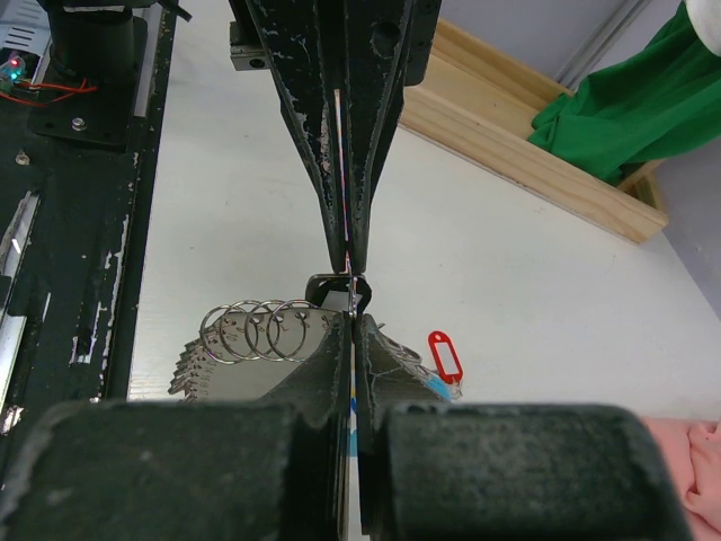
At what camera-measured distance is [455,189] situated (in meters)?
0.518

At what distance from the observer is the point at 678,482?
0.358m

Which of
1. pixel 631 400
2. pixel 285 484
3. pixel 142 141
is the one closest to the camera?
pixel 285 484

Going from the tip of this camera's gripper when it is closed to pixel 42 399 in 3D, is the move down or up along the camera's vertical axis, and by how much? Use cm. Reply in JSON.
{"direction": "down", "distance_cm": 5.7}

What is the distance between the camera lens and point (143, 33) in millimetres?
463

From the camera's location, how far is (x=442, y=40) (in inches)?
26.26

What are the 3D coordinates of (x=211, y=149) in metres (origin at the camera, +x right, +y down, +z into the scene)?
(-0.140, -0.115, 0.410)

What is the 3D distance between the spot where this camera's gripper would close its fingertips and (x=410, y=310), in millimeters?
248

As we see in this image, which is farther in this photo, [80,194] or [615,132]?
[615,132]

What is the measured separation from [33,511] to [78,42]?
43.8 centimetres

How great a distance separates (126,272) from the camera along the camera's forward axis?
31.5 centimetres

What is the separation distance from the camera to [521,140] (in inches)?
20.96

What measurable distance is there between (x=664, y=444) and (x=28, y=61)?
64.7 centimetres

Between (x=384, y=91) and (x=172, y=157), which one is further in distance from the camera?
(x=172, y=157)

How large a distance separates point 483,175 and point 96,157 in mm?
425

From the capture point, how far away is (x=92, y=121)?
368 mm

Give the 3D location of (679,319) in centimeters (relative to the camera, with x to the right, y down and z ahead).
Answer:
(40.1, 6.0, 54.5)

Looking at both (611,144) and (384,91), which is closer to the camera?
(384,91)

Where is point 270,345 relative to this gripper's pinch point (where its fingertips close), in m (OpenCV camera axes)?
(-0.032, 0.011, 0.015)

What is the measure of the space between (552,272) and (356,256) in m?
0.410

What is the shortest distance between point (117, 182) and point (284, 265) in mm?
149

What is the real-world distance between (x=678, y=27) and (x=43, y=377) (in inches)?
29.35

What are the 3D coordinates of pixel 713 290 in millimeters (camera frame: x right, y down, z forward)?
(488, 25, 601)

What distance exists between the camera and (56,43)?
0.361 m

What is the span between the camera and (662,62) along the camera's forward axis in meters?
0.561

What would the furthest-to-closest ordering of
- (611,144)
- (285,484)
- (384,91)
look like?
(611,144)
(384,91)
(285,484)

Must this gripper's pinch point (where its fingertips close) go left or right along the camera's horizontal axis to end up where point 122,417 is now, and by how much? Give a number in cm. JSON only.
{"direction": "left", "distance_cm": 1.7}
